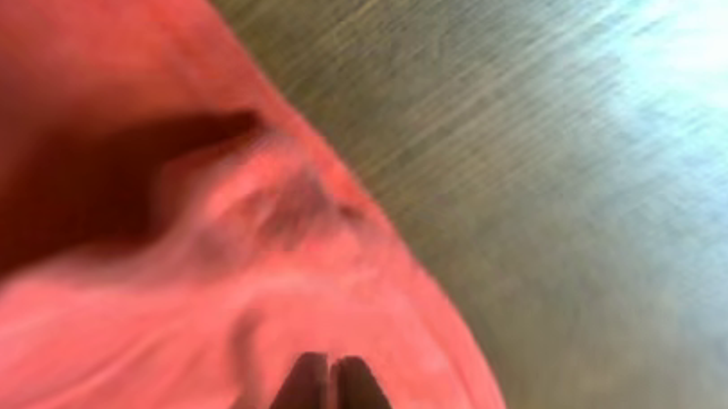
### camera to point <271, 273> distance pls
Maybe 14.0 centimetres.

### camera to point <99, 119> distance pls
Maybe 11.6 centimetres.

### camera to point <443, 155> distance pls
Maybe 13.4 centimetres.

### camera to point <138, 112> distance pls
Maybe 11.6 centimetres.

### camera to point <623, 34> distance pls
Maybe 12.3 centimetres.

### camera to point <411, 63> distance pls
Maybe 12.0 centimetres.

